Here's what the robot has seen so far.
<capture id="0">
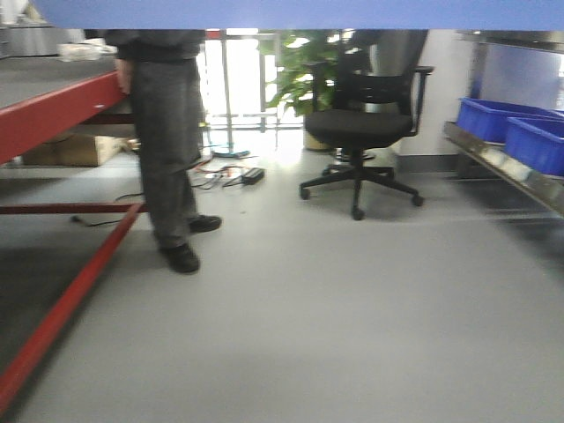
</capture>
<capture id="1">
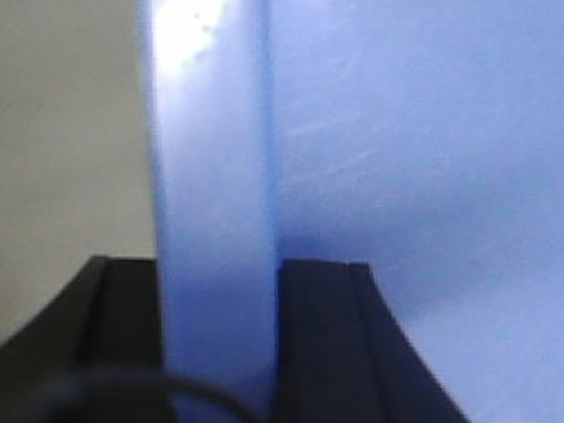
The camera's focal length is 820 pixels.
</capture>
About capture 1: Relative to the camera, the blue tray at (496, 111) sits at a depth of 13.9 cm.
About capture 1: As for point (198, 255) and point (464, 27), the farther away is point (464, 27).
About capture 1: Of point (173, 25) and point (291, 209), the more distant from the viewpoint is point (291, 209).
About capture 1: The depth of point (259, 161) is 8.5 cm.
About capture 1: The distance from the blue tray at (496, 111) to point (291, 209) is 3.8 cm.
